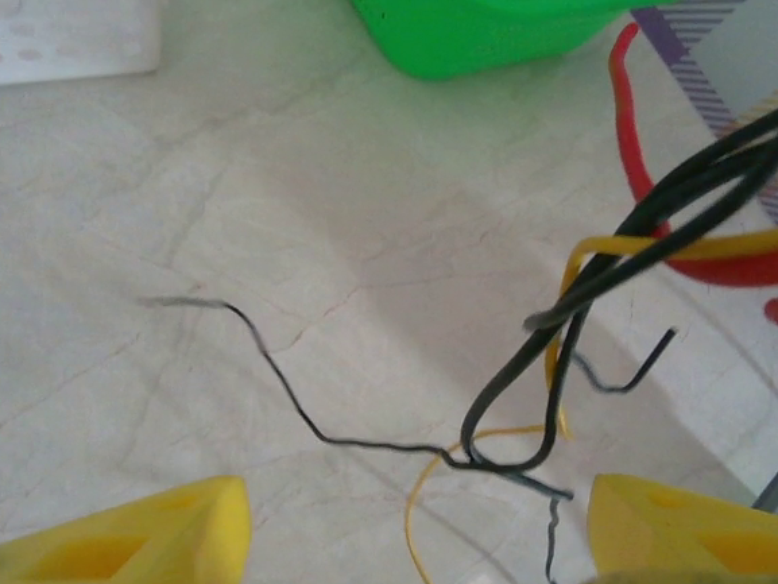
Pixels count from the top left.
quick one: does the white basket at pixel [58, 28] have to move left or right to line up with the gripper?
1) left
2) right
2
Moving the white basket at pixel [58, 28] horizontally to reach the green basket at pixel [438, 28]: right or left?
1) left
2) right
2
In which vertical direction, as seen in the image, should the gripper move to get farther from the green basket at pixel [438, 28]?
1) down
2) up
1
